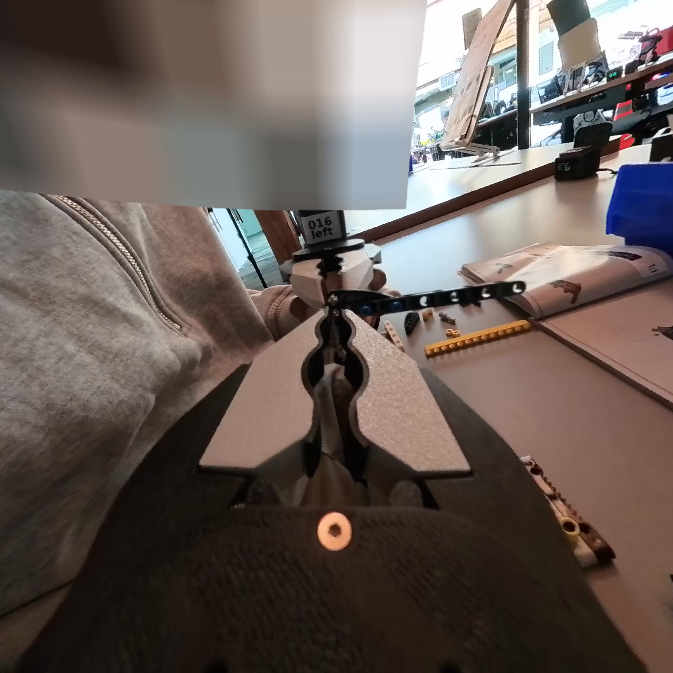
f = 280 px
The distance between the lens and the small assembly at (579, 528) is 0.133 m.
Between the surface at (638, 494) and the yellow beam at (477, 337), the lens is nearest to the surface at (638, 494).
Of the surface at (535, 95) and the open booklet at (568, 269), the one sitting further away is the surface at (535, 95).
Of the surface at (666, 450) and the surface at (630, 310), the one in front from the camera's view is the surface at (666, 450).
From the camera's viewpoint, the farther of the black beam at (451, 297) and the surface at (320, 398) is the surface at (320, 398).
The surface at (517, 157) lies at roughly 0.955 m from the camera.
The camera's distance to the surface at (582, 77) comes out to 2.020 m.
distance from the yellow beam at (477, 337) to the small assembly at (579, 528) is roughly 0.180 m
